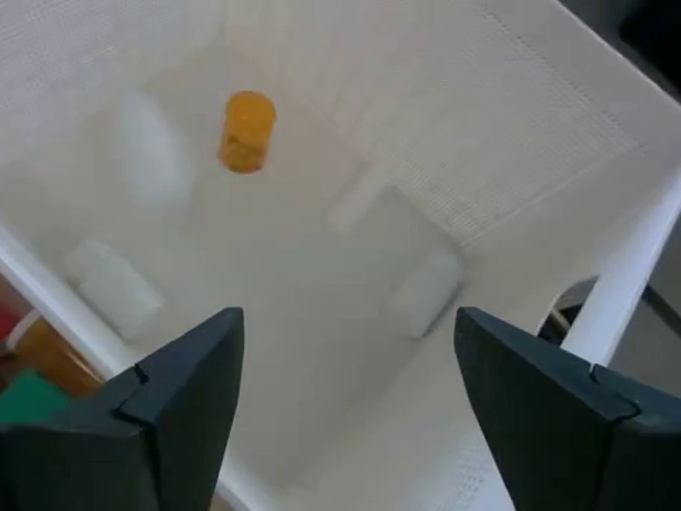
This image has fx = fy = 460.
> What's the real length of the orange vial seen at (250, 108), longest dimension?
I make the orange vial seen at (250, 108) about 6.7 centimetres.
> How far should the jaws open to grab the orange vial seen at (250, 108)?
I'd estimate 3.6 centimetres.
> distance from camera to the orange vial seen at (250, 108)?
I'd say 35.3 centimetres.
